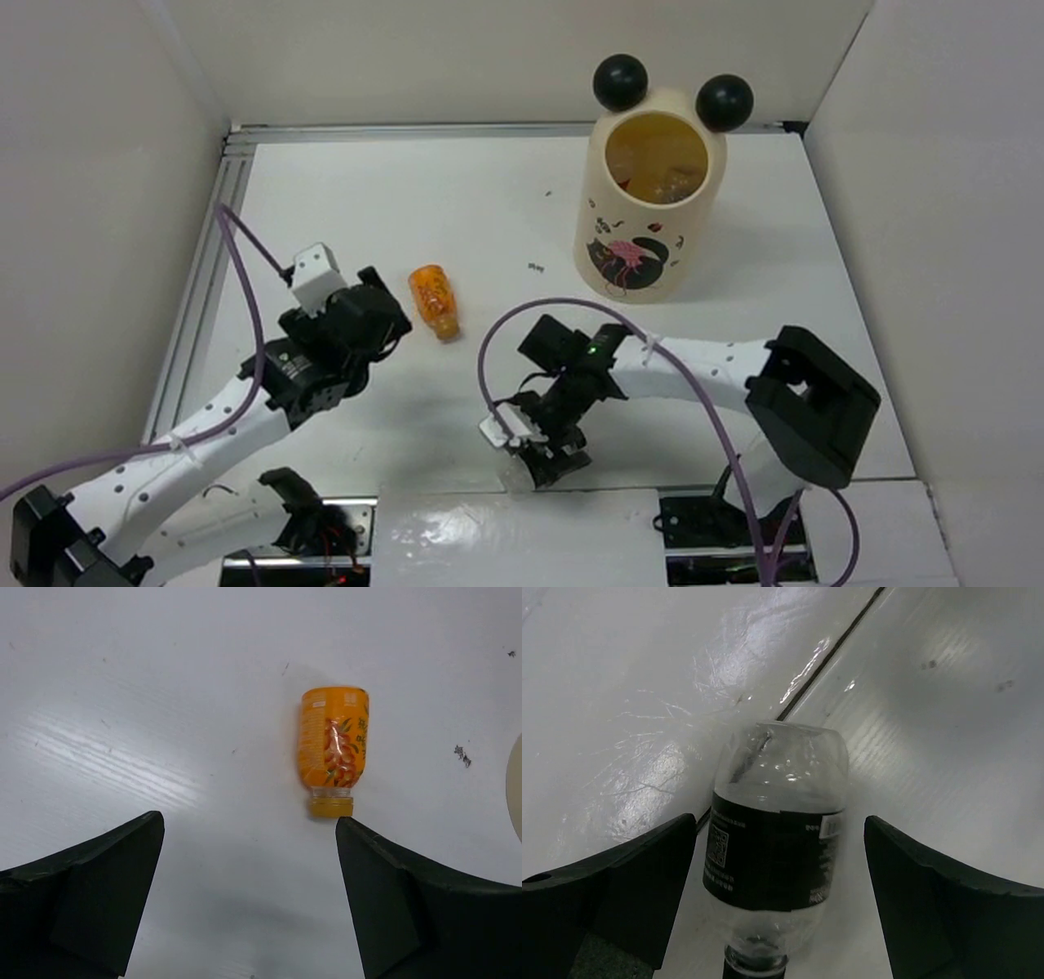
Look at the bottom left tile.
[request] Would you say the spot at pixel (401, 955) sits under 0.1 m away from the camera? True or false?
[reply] True.
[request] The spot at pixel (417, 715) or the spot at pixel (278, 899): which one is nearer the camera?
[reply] spot at pixel (278, 899)
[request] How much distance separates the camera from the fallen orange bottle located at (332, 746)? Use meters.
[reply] 0.274
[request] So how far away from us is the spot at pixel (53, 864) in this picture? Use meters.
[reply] 0.084
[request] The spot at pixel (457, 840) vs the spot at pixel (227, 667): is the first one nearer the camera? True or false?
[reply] False.
